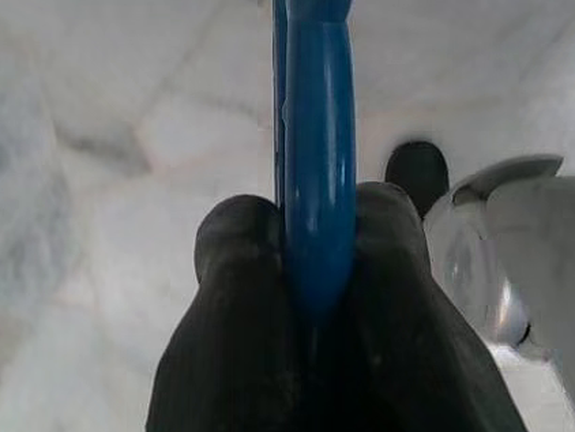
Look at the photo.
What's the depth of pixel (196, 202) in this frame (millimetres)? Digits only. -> 620
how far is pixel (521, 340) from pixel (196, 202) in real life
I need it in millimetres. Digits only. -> 404
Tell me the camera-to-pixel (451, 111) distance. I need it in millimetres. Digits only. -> 596
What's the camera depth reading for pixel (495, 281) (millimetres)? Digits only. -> 284
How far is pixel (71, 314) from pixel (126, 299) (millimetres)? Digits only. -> 71
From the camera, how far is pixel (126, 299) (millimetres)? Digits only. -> 643
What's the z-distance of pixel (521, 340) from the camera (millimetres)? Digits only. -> 297
